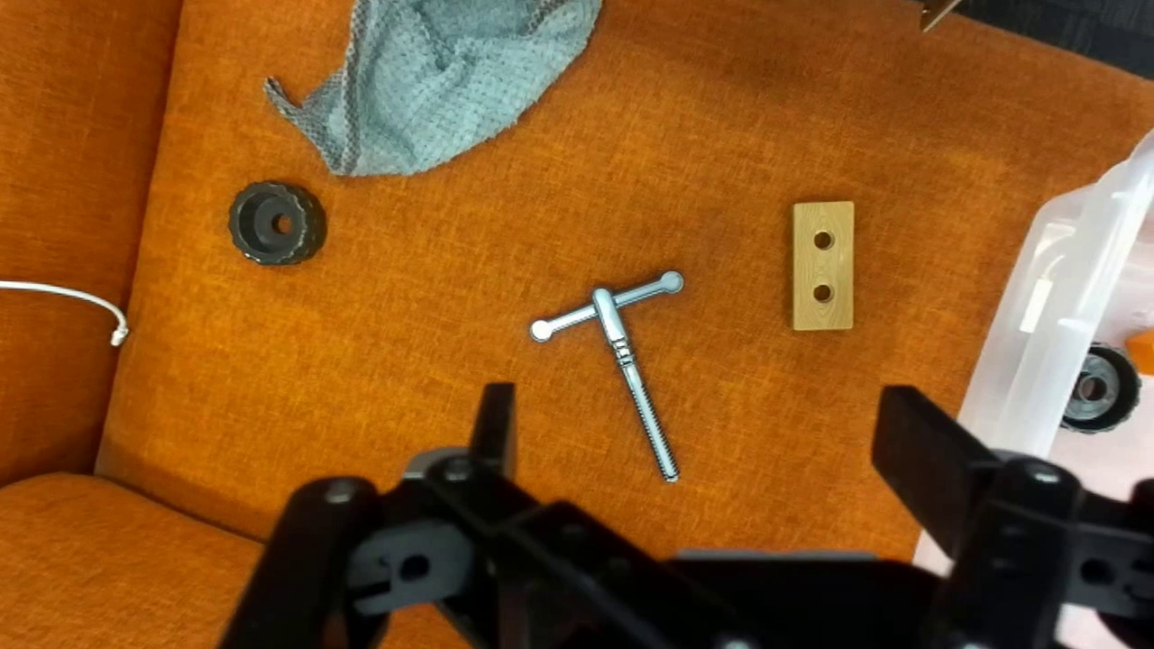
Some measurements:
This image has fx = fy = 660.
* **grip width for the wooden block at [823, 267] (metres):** 0.041
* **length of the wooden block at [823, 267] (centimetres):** 8.8
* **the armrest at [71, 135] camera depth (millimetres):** 473
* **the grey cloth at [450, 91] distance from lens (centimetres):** 45.6
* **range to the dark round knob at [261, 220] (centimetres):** 49.9
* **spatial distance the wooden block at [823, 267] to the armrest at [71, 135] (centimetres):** 53.9
